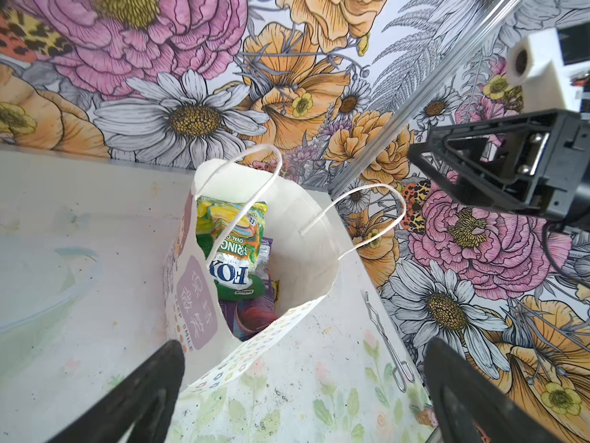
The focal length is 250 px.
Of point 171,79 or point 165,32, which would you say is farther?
point 171,79

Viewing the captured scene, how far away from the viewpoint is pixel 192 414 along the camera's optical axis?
0.383 metres

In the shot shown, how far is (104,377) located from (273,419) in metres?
0.262

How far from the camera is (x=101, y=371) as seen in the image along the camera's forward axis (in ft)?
1.172

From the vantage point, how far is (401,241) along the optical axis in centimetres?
79.1

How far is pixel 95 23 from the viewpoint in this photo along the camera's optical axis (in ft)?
1.222

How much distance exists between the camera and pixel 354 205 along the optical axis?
93.7cm

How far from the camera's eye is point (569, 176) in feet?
0.530

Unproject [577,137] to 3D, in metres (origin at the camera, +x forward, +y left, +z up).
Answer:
(0.157, -0.191, 0.053)

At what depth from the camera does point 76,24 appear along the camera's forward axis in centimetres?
36.6

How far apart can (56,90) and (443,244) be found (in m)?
0.905

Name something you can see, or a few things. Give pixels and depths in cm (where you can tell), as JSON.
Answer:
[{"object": "green-and-yellow packet", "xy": [243, 253], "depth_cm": 31.0}, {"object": "table", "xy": [57, 192], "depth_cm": 44.8}, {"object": "purple packet", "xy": [254, 316], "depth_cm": 33.4}, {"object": "white cord handles", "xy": [367, 214]}, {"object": "paper bag", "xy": [317, 237], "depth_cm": 37.4}]

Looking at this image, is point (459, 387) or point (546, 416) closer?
point (459, 387)

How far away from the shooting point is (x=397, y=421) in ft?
1.845

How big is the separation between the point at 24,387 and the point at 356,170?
2.883ft

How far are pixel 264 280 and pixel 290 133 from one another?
0.442 metres

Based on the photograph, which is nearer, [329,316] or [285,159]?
[329,316]

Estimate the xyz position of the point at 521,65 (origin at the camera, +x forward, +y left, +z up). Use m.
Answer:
(0.204, -0.199, 0.127)
